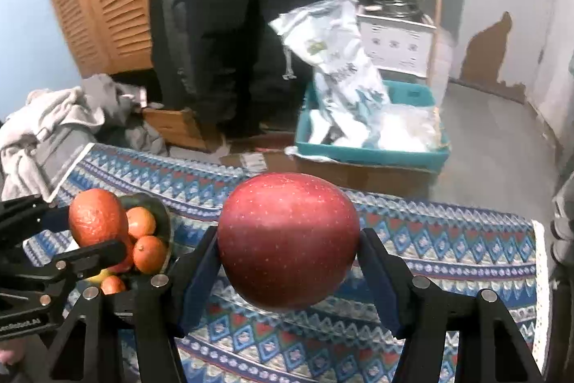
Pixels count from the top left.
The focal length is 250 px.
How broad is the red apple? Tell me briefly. The red apple: about 6.3cm.
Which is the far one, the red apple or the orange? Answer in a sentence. The orange is the more distant one.
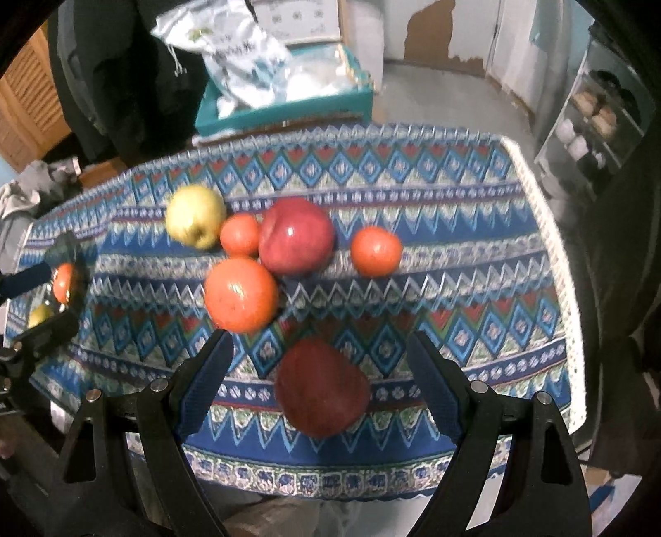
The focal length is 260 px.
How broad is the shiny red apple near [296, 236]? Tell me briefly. The shiny red apple near [296, 236]: about 6.7cm.
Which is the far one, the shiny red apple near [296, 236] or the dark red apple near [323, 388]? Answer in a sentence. The shiny red apple is the more distant one.
